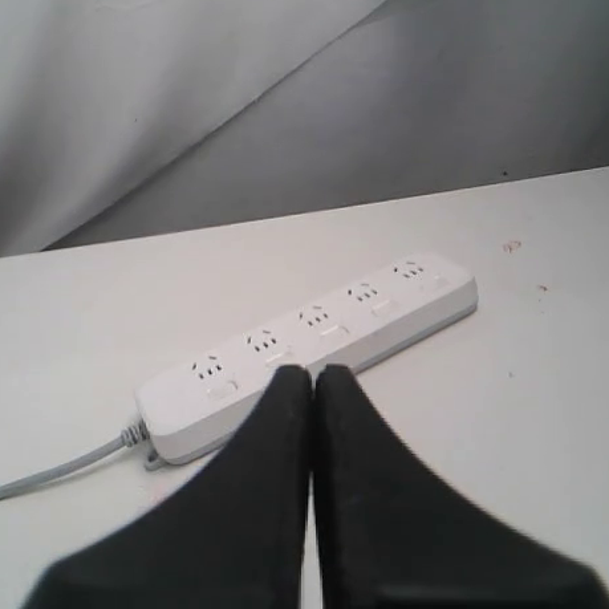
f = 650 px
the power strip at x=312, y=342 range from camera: 44.1 cm
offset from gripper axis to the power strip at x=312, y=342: right by 0.7 cm, down by 13.2 cm
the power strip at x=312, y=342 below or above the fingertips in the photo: above
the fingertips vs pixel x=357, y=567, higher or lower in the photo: higher
